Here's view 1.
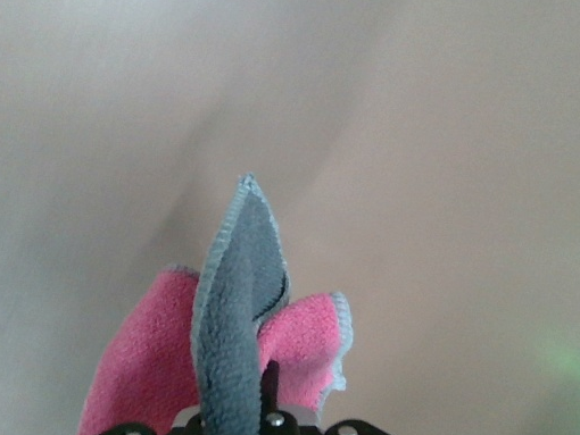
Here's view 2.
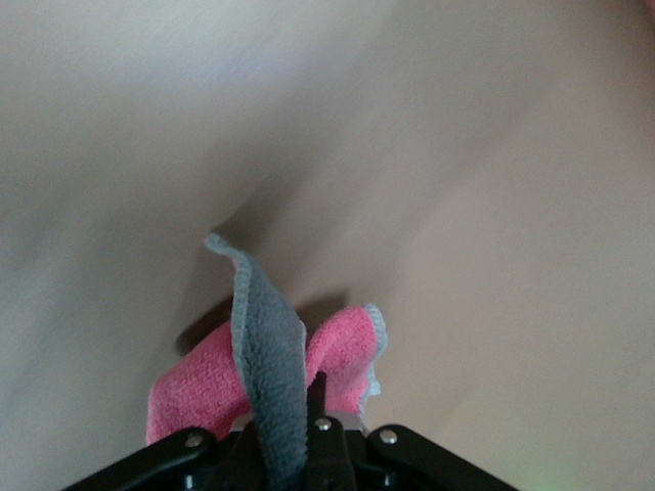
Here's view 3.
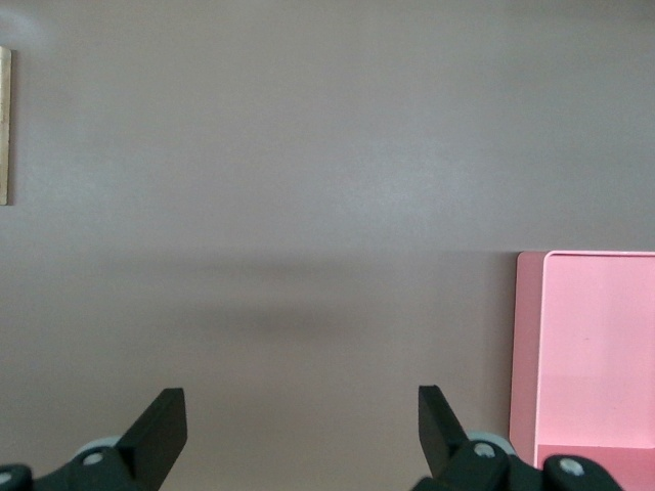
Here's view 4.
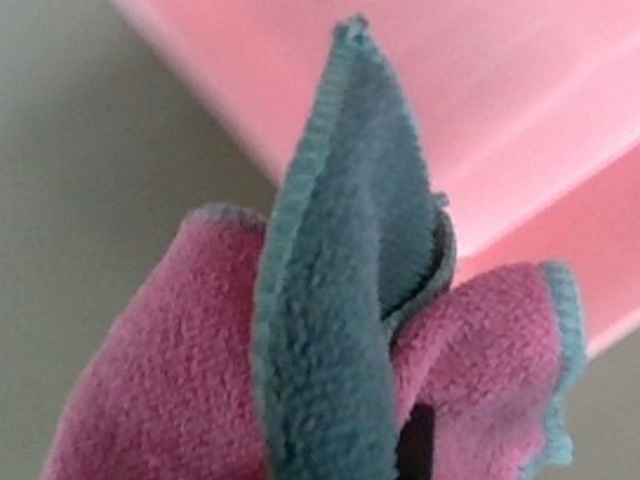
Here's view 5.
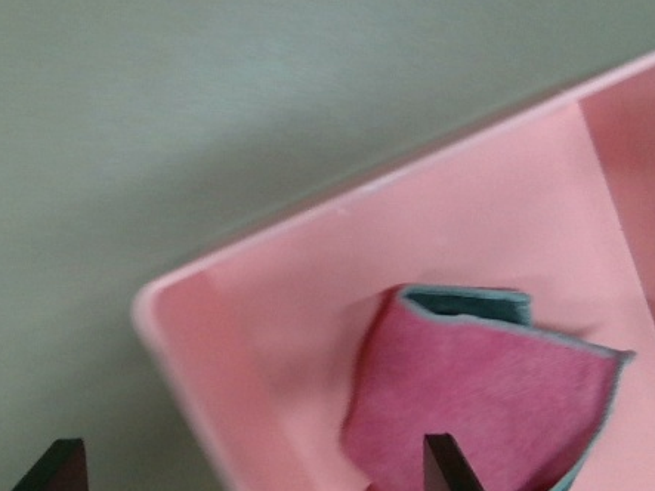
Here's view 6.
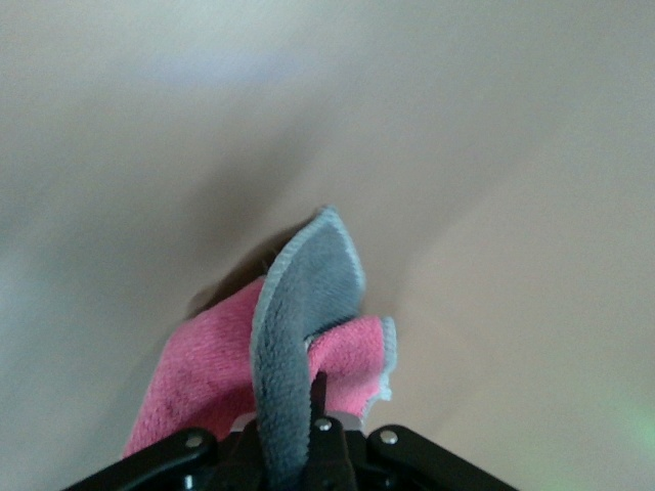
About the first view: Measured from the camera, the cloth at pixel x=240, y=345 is 4.3 inches away.
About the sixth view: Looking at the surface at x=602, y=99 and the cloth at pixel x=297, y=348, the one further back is the surface at x=602, y=99.
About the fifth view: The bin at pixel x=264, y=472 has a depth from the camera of 10.7 inches.
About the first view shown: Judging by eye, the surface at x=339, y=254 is 12.4 inches from the camera.
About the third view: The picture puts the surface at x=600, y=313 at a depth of 23.3 inches.
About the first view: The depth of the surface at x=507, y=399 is 17.6 inches.
